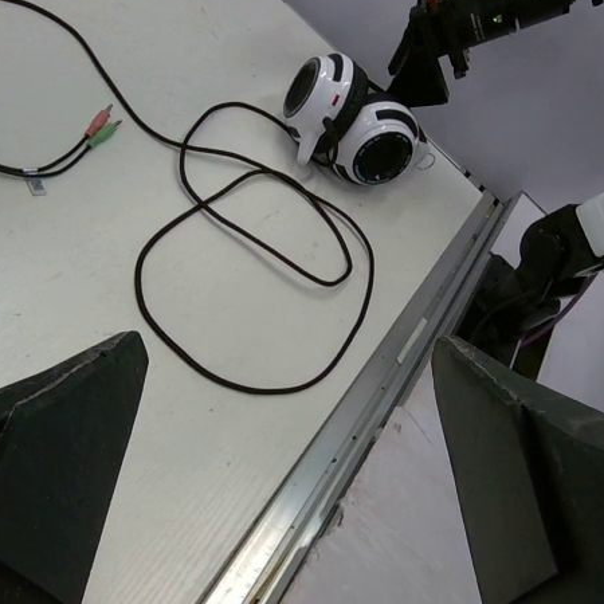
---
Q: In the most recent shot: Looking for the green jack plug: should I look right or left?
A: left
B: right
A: A
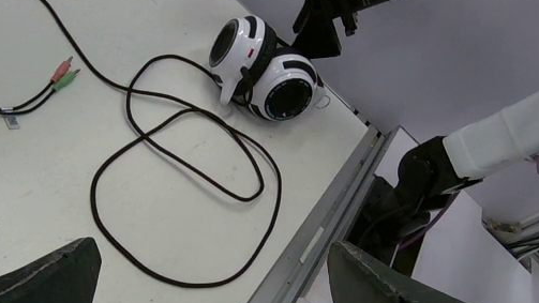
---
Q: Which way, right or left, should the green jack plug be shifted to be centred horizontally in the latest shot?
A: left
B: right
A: B
